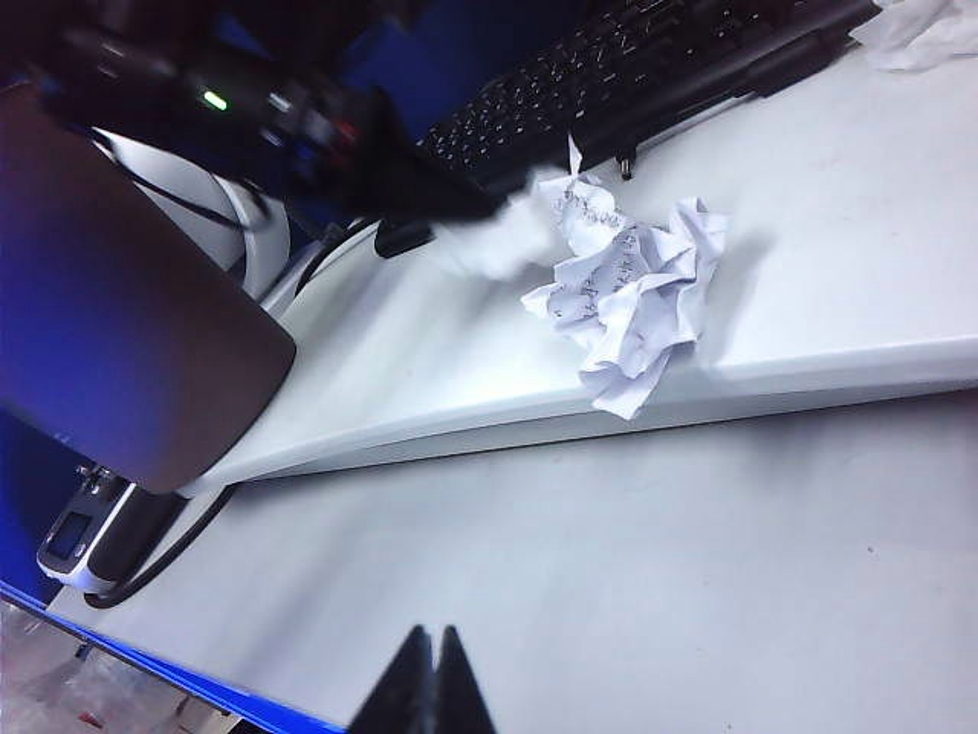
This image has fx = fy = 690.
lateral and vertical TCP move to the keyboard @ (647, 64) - right by 3 inches / up by 1 inch
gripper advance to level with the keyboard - 15 inches
